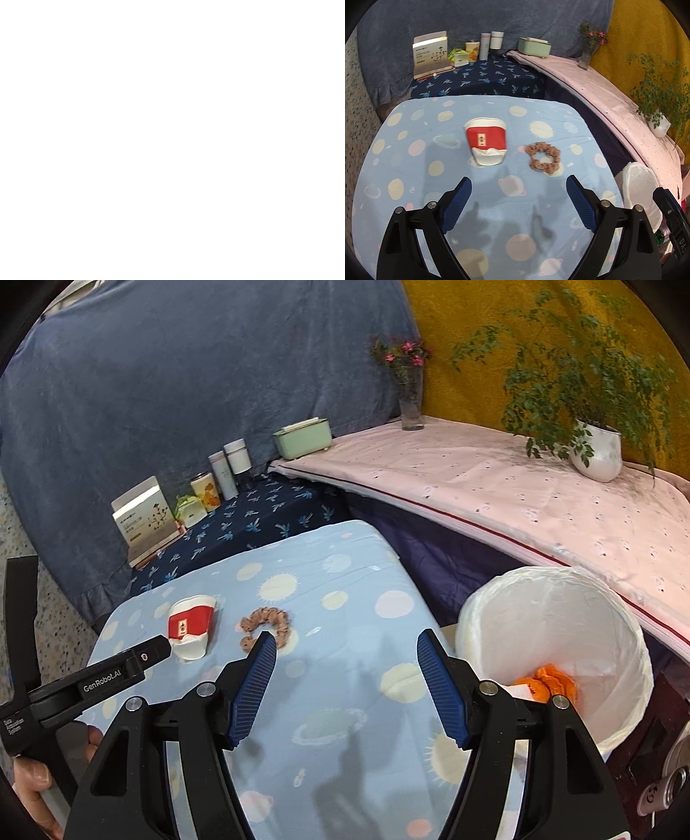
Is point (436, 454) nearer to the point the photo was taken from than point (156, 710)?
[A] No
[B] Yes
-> A
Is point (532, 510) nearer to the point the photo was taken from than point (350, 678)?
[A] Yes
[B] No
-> B
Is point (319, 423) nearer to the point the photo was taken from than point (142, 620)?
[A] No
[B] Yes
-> A
